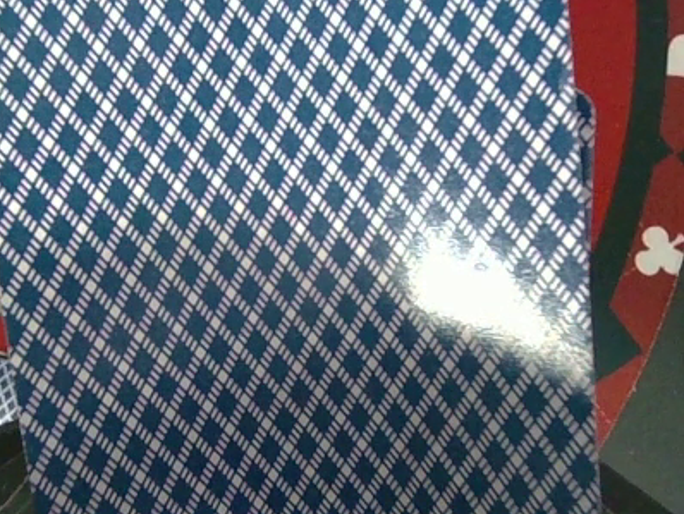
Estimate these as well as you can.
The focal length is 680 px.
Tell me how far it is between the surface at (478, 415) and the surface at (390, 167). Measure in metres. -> ~0.03 metres
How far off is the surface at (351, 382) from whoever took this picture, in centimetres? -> ~7 centimetres
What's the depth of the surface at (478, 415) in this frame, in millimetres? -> ~71 millimetres
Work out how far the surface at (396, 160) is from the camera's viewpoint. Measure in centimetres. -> ~7 centimetres
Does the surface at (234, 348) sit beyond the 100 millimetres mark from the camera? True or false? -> False
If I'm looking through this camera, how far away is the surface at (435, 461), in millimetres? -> ~72 millimetres
